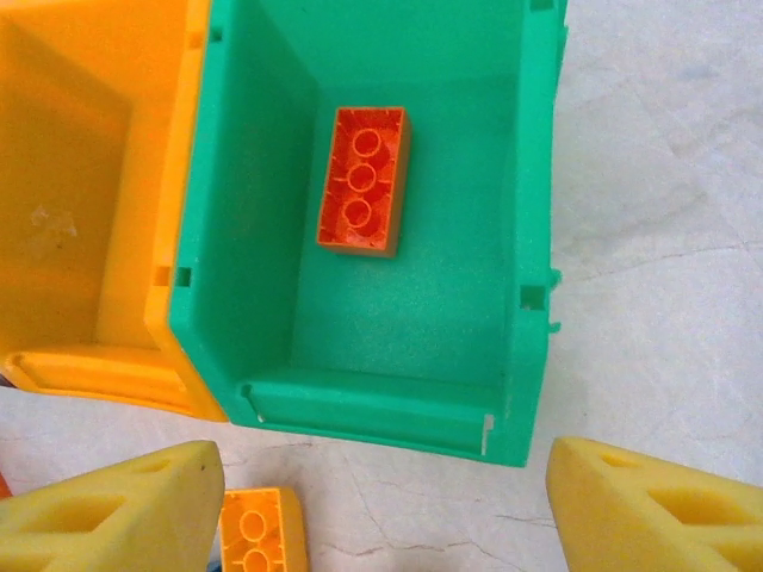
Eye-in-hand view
From the viewpoint of this photo, the orange oblong brick at [364, 191] is 20.5 cm away.
The longest measurement of the orange oblong brick at [364, 191] is around 6.5 cm.
Side to side, the width of the orange oblong brick at [364, 191] is about 3.4 cm.
